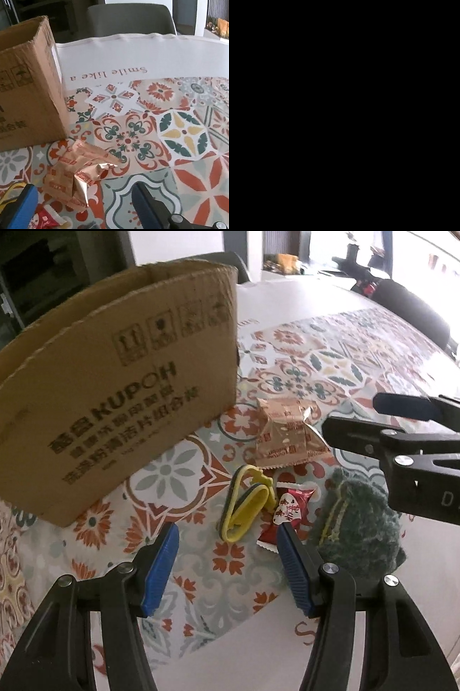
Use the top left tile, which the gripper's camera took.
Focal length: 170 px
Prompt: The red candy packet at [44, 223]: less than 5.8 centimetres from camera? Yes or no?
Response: no

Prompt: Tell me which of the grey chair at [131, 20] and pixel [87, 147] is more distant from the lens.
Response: the grey chair at [131, 20]

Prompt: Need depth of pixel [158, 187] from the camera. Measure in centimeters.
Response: 18.1 centimetres

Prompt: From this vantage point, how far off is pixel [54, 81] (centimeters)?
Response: 18.4 centimetres

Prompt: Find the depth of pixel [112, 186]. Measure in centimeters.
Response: 18.3 centimetres

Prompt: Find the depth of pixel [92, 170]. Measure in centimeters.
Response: 16.6 centimetres

